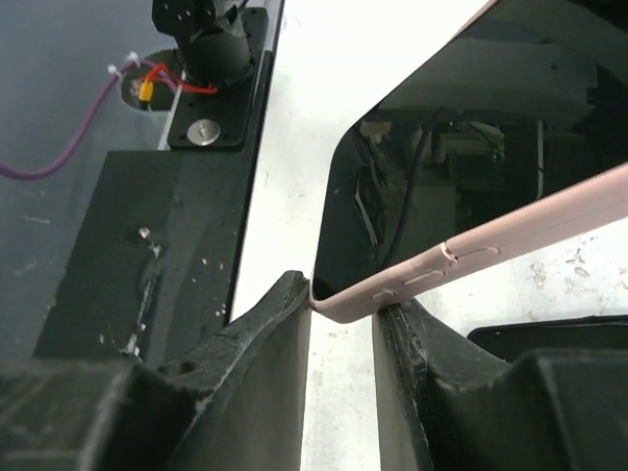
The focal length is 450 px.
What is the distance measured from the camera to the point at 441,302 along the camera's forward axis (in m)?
0.323

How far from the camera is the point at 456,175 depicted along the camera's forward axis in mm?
96

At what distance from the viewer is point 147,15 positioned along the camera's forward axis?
1.728 ft

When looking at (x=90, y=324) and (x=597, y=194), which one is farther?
(x=90, y=324)

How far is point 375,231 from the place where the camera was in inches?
4.45

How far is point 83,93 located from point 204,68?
0.140 metres

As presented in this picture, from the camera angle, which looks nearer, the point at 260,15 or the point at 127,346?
the point at 127,346

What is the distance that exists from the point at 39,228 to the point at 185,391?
41.1cm

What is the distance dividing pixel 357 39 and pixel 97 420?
0.502 m

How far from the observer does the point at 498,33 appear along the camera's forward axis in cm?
10.7

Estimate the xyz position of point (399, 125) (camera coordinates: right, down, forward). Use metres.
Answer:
(0.025, -0.031, 0.128)

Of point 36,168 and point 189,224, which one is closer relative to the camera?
point 189,224

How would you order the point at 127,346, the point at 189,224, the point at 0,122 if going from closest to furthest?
the point at 127,346 → the point at 189,224 → the point at 0,122

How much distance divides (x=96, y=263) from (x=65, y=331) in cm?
5.6

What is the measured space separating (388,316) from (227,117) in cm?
35.7

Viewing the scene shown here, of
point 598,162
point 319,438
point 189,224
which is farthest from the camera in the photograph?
point 189,224

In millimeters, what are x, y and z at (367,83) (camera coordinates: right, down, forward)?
(53, -149, 441)

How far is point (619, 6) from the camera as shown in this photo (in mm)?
79

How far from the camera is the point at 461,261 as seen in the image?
0.289 feet

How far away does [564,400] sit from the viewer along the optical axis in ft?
0.099

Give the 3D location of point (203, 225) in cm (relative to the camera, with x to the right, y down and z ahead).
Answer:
(-8.9, -0.8, 37.6)

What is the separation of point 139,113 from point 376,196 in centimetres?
39.3

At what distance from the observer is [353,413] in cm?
29.2
